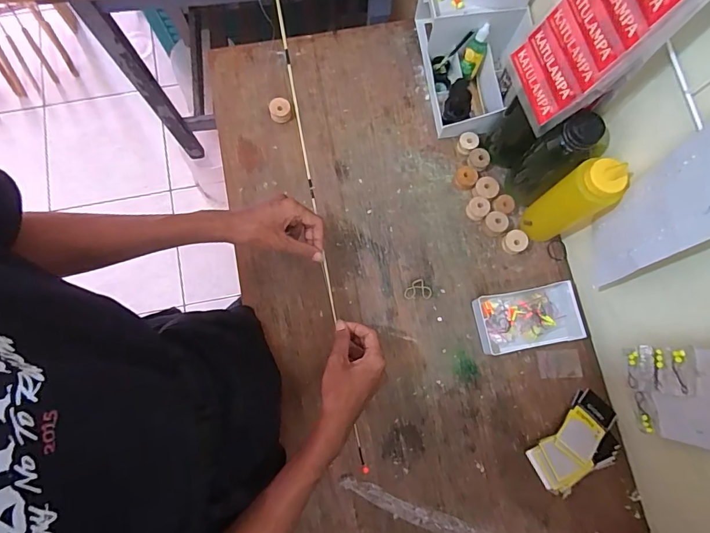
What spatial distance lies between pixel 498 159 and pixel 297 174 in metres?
0.316

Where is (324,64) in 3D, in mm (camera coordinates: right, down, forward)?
(-51, -337, 713)

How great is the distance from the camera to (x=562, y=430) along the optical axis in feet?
1.918

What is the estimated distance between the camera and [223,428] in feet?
1.392

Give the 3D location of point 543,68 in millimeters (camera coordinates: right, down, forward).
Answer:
(220, -231, 500)

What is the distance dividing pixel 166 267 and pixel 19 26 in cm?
93.6

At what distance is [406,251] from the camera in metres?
0.655

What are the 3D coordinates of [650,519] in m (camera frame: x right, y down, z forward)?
(0.382, 0.326, 0.553)

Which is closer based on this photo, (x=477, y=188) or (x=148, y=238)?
(x=148, y=238)

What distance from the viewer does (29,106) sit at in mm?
1468

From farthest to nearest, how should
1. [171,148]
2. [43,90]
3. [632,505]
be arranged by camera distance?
1. [43,90]
2. [171,148]
3. [632,505]

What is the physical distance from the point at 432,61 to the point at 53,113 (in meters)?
1.422

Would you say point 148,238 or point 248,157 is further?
point 248,157

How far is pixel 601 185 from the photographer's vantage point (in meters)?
0.490

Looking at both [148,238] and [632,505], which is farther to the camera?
[632,505]

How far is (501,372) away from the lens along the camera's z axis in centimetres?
61.5

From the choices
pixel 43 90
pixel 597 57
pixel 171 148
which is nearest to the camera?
pixel 597 57

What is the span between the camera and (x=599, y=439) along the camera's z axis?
57.6 centimetres

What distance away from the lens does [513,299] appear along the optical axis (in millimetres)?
626

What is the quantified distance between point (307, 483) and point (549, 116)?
1.595ft

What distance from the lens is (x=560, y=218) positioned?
0.586 m

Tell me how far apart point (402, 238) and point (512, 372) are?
25.2 centimetres

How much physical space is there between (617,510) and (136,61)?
1.127m
